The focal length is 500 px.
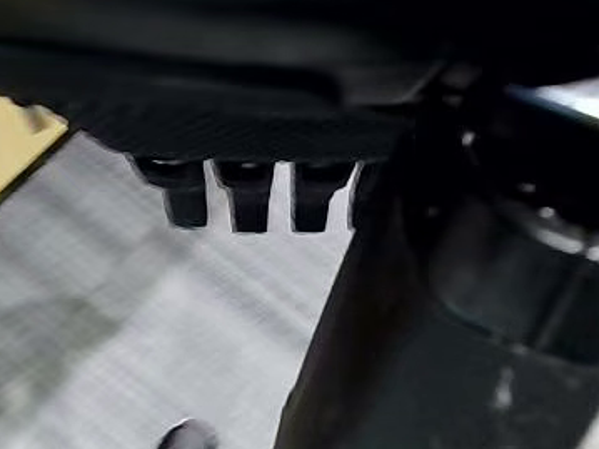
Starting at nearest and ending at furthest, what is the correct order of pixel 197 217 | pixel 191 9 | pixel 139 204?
pixel 191 9 → pixel 197 217 → pixel 139 204

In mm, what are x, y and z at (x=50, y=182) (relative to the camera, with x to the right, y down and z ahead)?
(-328, -53, 676)

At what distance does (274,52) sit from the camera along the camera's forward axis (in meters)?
0.054

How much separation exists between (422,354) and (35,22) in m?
0.050

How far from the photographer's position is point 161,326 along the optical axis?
0.628 m

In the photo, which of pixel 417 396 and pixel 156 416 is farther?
pixel 156 416

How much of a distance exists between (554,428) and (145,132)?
6.4cm

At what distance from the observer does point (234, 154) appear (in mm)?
82

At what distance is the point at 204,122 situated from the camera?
0.070 m

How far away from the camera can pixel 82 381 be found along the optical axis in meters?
0.588

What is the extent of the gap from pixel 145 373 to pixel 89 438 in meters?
0.097

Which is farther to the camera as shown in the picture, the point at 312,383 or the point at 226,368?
the point at 226,368

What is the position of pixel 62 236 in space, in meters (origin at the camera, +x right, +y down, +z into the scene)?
(-0.305, 0.016, 0.651)

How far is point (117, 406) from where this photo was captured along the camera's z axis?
584 millimetres

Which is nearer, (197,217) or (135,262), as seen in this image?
(197,217)

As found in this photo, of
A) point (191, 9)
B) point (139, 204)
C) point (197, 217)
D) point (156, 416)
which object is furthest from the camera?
point (139, 204)

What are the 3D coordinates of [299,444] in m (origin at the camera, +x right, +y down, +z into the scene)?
(0.000, 0.031, 0.067)

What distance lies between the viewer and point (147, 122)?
70 millimetres

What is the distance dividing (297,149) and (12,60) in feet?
0.127

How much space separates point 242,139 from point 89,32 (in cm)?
2.9

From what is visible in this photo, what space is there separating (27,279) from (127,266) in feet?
0.397

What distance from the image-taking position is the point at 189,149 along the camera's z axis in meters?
0.080

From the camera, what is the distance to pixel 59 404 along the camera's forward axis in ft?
1.885
